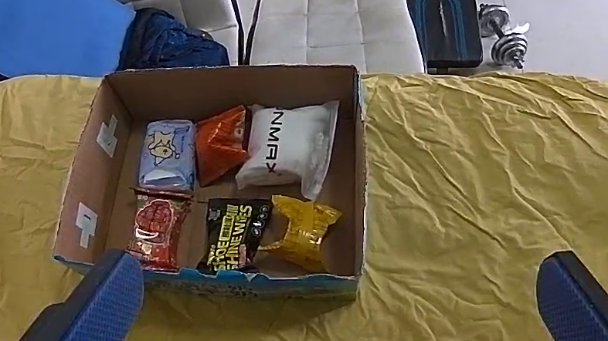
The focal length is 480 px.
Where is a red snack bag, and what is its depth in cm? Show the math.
Location: (219, 135)
Edges: (196, 146), (244, 145)
Apparent size = √((244 - 196)² + (146 - 145)²) = 48 px
True size ≈ 5.8 cm
Depth = focal length × true size / apparent size = 480 × 5.8 / 48 = 58.0 cm
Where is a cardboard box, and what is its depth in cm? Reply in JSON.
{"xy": [99, 201], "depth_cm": 51.9}
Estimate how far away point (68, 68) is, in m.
0.86
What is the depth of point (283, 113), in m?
0.55
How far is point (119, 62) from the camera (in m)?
1.00
